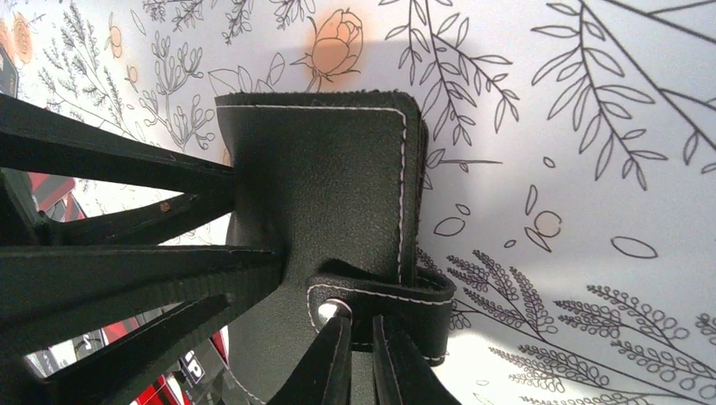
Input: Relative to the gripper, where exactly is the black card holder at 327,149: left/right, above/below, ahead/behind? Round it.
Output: left 1 centimeter, up 5 centimeters, forward 2 centimeters
